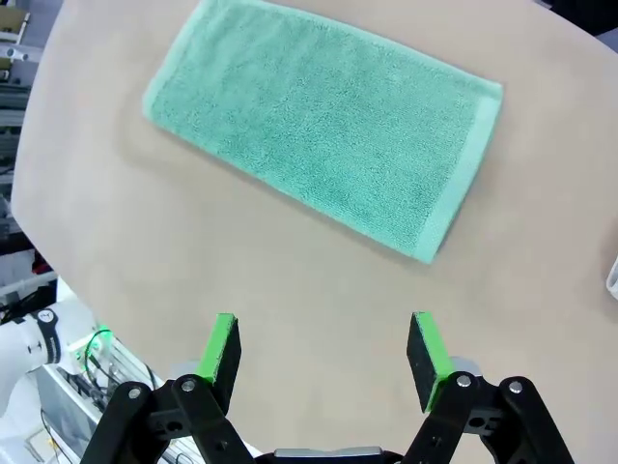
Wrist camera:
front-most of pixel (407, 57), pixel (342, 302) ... pixel (407, 57)
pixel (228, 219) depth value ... 366 mm
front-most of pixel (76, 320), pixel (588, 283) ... pixel (588, 283)
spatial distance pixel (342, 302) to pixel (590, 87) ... 322 mm
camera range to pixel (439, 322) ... 305 mm
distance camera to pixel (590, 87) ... 224 mm
